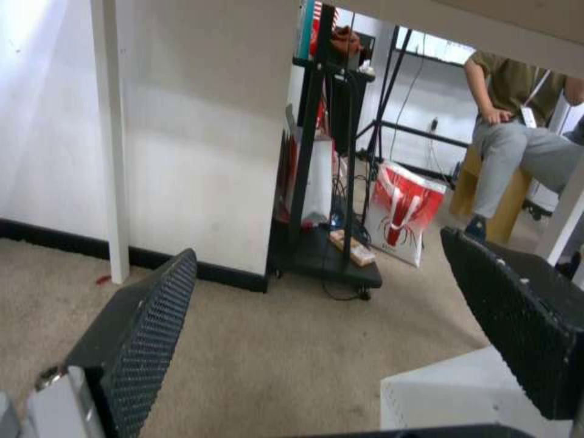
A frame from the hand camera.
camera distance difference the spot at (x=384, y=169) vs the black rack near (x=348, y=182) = 34.7 cm.
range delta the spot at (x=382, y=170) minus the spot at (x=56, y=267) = 50.6 cm.
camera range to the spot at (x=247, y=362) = 74.8 cm.
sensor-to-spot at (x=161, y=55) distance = 75.6 cm.
